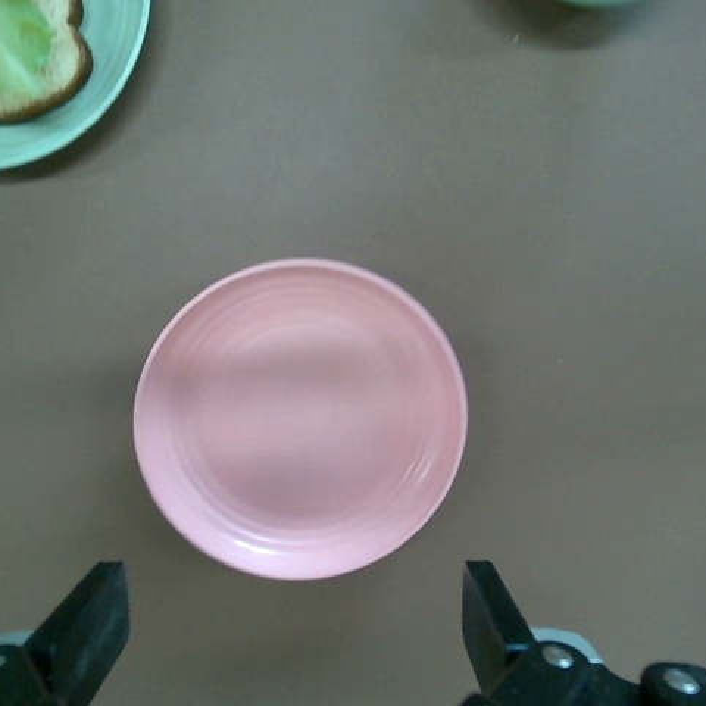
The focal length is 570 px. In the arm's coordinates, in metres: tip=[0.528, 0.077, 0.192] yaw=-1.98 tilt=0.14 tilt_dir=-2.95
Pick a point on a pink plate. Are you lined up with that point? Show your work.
Pink plate: pixel (300, 418)
Spot straight below the gripper: (290, 394)
Error right in the picture ≈ 0.006 m
Error up in the picture ≈ -0.016 m
Picture right, in the arm's axes = (cos(yaw), sin(yaw)) = (cos(-1.98), sin(-1.98)) = (-0.398, -0.917)
Picture up, in the arm's axes = (-sin(yaw), cos(yaw)) = (0.917, -0.398)
Move = error right × picture right + error up × picture up = 0.006 × (-0.398, -0.917) + (-0.016) × (0.917, -0.398) = (-0.017, 0.001) m
Goal = tip + move = (0.528, 0.077) + (-0.017, 0.001) = (0.511, 0.078) m
Length of the move = √((-0.017)² + 0.001²) = 0.017 m
Lined up (within 0.02 m)? 0.017 < 0.02, so yes
